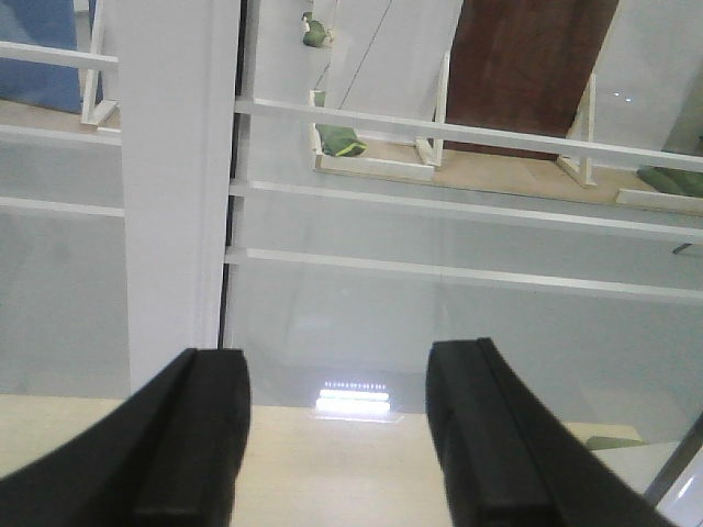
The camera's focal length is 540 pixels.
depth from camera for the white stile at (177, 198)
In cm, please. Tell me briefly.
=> From the lens, the white stile at (177, 198) is about 41.9 cm away.
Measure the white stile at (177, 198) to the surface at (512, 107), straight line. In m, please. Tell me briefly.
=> Straight-line distance, the white stile at (177, 198) to the surface at (512, 107): 0.264 m.
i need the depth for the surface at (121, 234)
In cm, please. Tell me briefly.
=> The distance between the lens and the surface at (121, 234) is 45.6 cm.
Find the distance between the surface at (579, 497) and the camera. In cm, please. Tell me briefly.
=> The surface at (579, 497) sits 7.0 cm from the camera.
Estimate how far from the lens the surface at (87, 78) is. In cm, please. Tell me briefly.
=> Measured from the camera, the surface at (87, 78) is 41.6 cm away.
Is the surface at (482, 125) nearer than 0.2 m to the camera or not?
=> nope
